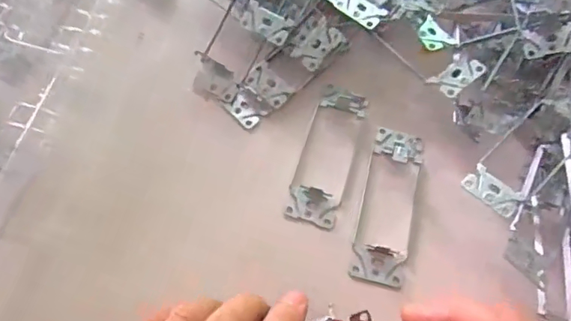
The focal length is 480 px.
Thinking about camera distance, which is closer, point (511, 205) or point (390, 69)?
point (511, 205)

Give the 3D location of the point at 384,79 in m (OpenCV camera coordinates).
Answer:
(0.072, -0.059, 0.351)

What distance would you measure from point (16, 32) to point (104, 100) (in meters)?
0.07

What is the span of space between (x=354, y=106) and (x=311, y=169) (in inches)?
2.22

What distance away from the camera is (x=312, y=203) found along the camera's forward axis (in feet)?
1.03

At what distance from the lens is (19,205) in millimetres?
306

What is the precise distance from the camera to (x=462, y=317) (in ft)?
0.72

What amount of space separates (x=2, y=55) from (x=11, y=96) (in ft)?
0.09

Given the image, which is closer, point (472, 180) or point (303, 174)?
point (472, 180)

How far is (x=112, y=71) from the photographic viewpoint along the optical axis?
0.36 m

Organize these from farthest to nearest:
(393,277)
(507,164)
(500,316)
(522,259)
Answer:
(507,164)
(393,277)
(522,259)
(500,316)

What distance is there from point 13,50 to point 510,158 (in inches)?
13.41

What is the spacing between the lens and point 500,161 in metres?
0.33

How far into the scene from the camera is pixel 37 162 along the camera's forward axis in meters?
0.32

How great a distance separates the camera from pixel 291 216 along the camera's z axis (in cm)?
31.5

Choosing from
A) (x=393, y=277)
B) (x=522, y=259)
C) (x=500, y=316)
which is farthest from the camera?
(x=393, y=277)

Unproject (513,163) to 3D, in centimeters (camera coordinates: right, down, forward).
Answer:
(15.5, 0.2, 32.8)

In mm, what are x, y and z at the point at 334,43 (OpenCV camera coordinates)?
(34, -81, 335)

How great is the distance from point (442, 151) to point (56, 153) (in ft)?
0.86

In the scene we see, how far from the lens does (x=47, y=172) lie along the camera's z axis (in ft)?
1.04

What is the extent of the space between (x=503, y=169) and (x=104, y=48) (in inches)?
11.74

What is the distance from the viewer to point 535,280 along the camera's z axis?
271mm

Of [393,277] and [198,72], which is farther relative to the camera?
[198,72]
